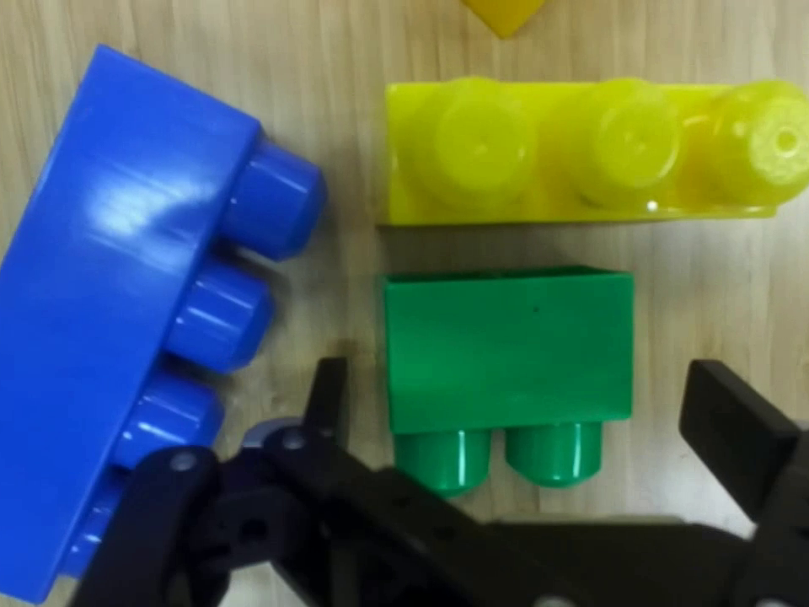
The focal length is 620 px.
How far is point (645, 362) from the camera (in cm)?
18.8
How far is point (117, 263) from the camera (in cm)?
13.9
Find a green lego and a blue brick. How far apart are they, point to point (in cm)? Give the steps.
Green lego: pixel (508, 340), depth: about 14.7 cm
Blue brick: pixel (167, 178), depth: about 13.8 cm
Offset in the image plane: about 8.6 cm
Depth offset = 14.7 - 13.8 = 0.9 cm
Distance = sqrt(offset in the image plane^2 + depth offset^2) = sqrt(8.6^2 + 0.9^2) = 8.6 cm
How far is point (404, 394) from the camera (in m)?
0.15
